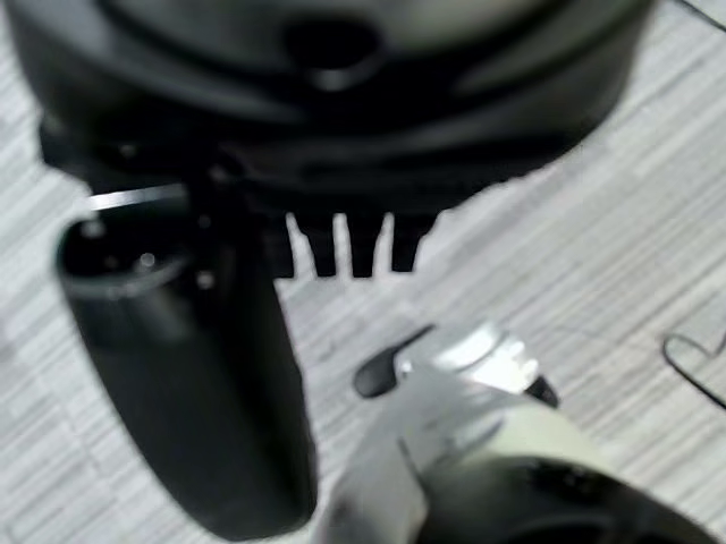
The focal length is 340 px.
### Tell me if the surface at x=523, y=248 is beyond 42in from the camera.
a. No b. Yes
a

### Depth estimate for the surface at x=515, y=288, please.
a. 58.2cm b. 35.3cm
a

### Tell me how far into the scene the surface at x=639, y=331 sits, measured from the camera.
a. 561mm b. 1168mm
a

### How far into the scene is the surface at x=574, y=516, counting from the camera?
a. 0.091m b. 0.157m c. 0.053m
a

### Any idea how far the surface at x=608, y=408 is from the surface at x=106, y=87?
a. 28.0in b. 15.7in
a

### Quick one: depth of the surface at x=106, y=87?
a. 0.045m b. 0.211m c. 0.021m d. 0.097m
a

